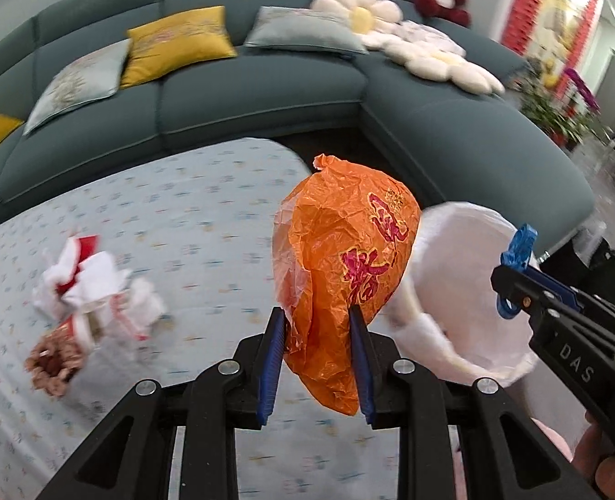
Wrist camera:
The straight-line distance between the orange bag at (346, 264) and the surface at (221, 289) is 22.0 centimeters.
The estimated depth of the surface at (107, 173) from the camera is 69.8 centimeters.
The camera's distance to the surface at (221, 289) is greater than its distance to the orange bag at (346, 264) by 18.5 centimeters.
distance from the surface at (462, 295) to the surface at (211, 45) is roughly 103.9 centimeters
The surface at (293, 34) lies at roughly 77.4 centimeters from the camera.
